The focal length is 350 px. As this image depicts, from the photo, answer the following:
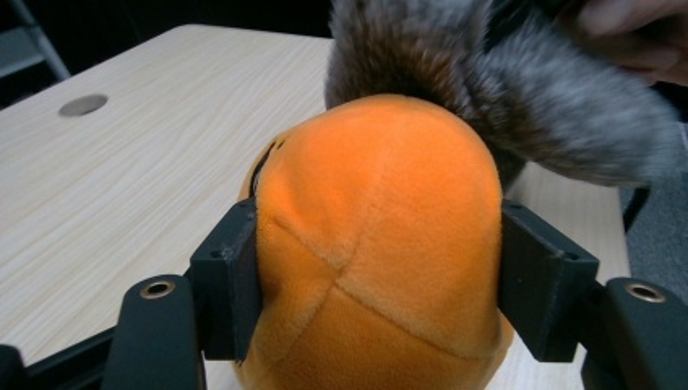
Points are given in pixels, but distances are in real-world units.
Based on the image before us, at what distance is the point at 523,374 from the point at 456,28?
159 mm

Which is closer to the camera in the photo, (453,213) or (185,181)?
(453,213)

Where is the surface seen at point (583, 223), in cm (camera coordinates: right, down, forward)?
(15.9, 1.9, 23.3)

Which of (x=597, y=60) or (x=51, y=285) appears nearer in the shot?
(x=597, y=60)

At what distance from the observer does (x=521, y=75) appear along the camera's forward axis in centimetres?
12.3

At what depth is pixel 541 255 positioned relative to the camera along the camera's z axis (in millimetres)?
73

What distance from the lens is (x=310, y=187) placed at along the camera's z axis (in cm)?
8.8

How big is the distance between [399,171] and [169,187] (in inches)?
9.86

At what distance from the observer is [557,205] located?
0.804ft

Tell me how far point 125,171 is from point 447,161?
0.302 metres

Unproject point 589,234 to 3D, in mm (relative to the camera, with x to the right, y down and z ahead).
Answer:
(159, 25, 226)

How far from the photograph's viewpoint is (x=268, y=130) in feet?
1.089

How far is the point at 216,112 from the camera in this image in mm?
360

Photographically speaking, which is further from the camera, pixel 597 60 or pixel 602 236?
pixel 602 236

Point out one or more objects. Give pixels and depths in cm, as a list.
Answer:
- orange plush (382, 228): 8.2 cm

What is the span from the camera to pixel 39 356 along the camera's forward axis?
18.9 centimetres

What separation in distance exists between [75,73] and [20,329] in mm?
2005

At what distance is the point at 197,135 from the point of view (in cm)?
33.3
